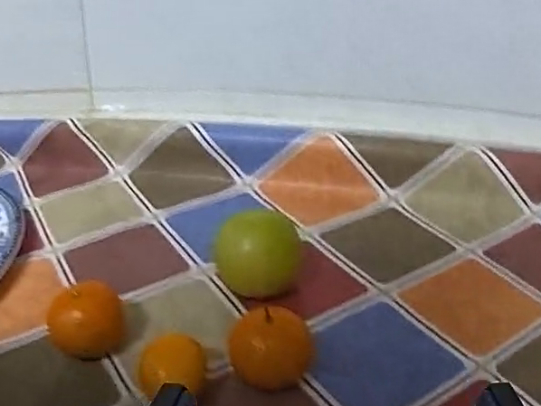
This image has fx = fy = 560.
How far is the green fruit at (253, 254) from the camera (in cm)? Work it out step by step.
True span ≈ 4.9 cm
Endpoints: (213, 254), (300, 254)
Span in pixels = 300 − 213 = 87 px
Depth = focal length × true span / span in pixels = 560 × 4.9 / 87 = 31.5 cm
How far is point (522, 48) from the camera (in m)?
0.392
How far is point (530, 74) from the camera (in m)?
0.403
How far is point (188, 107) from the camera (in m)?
0.431
